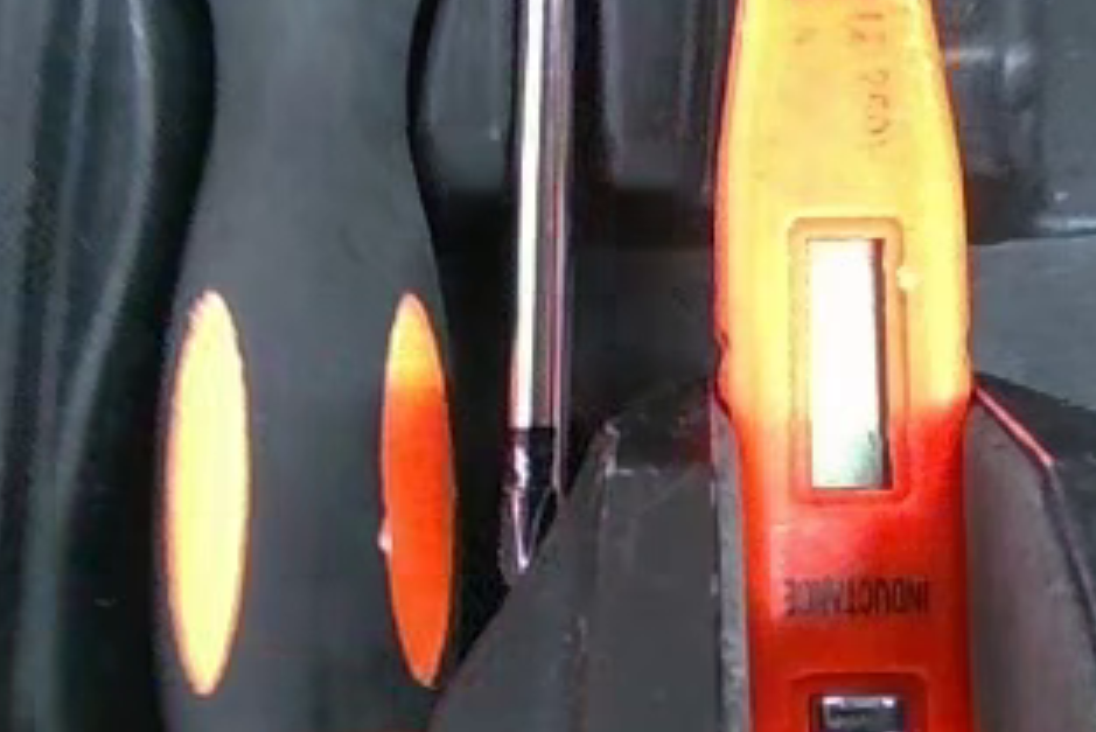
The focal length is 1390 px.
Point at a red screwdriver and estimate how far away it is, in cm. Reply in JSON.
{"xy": [842, 316], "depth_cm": 9.0}
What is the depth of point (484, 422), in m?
0.119
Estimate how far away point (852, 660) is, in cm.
8.8
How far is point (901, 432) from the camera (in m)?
0.089
